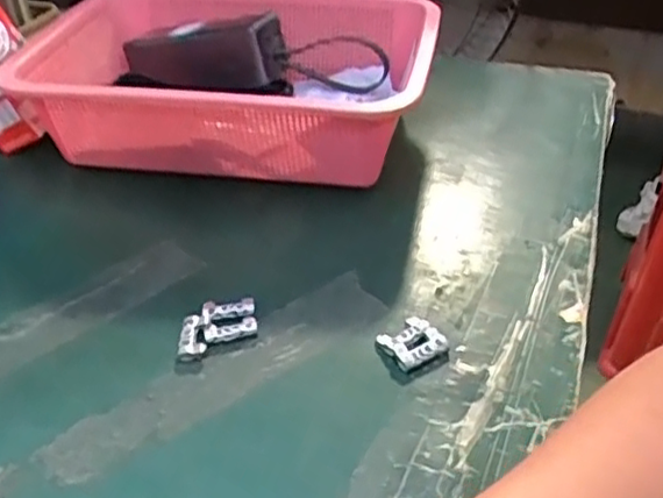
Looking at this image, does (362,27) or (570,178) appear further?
(362,27)

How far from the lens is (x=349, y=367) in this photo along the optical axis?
40.1cm

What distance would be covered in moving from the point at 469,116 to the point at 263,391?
34.4cm

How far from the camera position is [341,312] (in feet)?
1.433

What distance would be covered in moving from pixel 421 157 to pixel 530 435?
0.272 metres

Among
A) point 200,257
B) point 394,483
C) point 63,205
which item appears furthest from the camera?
point 63,205

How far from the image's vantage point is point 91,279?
0.466m

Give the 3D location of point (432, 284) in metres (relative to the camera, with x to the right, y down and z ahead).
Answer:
(0.062, 0.022, 0.459)

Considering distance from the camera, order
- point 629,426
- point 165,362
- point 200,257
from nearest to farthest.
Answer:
point 629,426
point 165,362
point 200,257

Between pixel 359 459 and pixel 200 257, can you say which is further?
pixel 200 257

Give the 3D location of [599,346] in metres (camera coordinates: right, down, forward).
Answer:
(0.515, 0.186, 1.411)

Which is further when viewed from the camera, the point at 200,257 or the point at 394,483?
the point at 200,257

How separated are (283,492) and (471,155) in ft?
1.106

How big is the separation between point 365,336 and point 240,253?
4.53 inches

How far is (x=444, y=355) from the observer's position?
1.324 feet

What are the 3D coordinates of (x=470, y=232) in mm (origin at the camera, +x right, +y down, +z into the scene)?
(92, -11, 493)

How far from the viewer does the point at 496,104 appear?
670 millimetres

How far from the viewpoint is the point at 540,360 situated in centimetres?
40.3

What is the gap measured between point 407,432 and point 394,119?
223 millimetres

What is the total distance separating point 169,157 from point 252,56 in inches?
4.24

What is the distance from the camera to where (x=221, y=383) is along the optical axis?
395 mm

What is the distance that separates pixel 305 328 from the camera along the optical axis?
0.428 metres

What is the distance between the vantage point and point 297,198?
53.7cm
